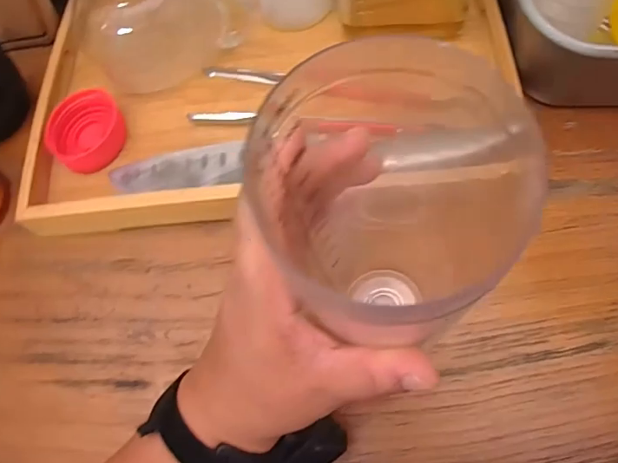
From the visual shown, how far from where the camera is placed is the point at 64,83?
420mm

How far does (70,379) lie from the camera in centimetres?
35.3

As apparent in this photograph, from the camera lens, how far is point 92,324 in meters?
0.364

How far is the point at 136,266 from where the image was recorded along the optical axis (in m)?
0.379

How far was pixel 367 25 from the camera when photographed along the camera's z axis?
0.400 m

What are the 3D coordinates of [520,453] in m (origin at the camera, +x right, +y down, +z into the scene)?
(0.131, 0.146, 0.305)

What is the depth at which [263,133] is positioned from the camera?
158 mm

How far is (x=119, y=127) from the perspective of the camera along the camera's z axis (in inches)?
15.37

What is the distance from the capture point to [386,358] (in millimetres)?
200

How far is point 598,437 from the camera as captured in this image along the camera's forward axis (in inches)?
11.90
